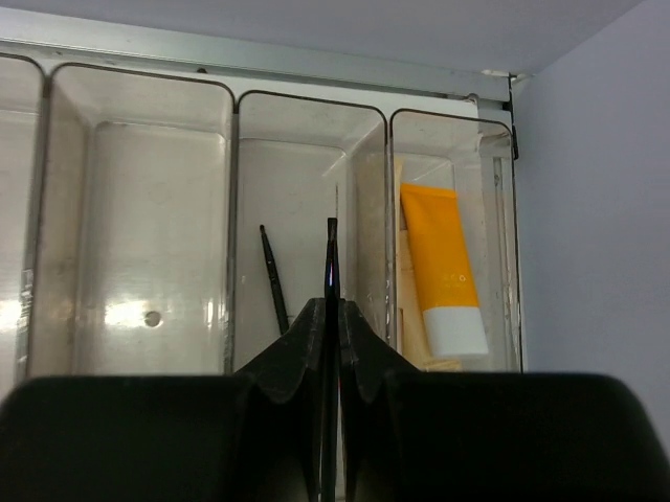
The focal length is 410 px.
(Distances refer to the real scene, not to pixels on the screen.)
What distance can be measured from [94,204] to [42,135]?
5.9 centimetres

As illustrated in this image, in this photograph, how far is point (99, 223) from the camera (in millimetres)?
228

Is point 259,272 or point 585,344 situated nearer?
point 259,272

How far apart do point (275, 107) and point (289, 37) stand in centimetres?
8.5

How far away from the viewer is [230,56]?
0.266 metres

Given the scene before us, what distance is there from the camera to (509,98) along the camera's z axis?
0.336 metres

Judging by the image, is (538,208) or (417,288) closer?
(417,288)

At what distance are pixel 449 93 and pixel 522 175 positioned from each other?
96 mm

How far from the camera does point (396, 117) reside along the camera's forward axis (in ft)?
0.808

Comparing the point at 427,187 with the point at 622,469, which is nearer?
the point at 622,469

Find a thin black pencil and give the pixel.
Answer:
(331, 246)

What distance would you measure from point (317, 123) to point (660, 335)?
0.792 feet

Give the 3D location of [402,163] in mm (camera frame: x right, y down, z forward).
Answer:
(49, -59, 282)

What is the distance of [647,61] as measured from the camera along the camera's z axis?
25.2 cm

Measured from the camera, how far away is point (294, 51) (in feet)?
0.921

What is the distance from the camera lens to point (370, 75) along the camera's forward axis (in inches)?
11.58

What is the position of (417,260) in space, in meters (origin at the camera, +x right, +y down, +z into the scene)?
(0.053, 0.007, 0.255)

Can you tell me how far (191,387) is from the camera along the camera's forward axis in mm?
36

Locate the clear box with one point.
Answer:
(157, 94)
